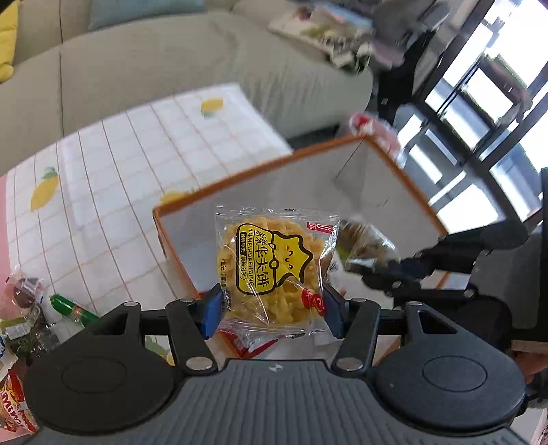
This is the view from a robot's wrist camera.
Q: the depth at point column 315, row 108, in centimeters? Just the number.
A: 74.4
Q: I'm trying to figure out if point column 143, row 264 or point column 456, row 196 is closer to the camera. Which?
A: point column 143, row 264
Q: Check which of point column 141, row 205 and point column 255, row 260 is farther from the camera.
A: point column 141, row 205
